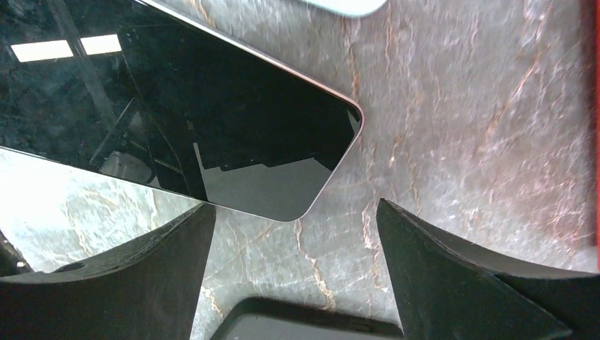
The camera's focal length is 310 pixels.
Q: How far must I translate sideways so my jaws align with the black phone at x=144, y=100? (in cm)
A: Left: 5.6 cm.
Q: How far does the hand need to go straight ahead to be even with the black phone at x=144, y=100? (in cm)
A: 1.2 cm.
